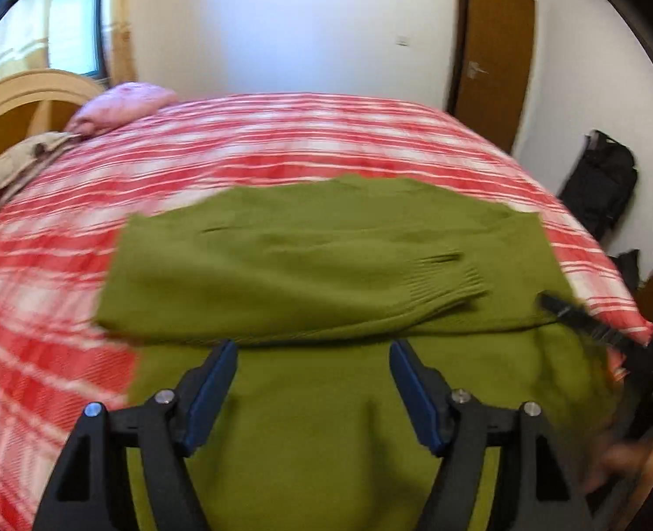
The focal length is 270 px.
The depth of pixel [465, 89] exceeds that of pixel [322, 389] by 139 centimetres.
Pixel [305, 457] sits 10 centimetres from the camera.
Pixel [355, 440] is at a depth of 11 centimetres.
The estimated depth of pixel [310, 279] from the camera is 17 centimetres.
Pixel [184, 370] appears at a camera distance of 13 centimetres.
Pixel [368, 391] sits 13 centimetres from the camera.
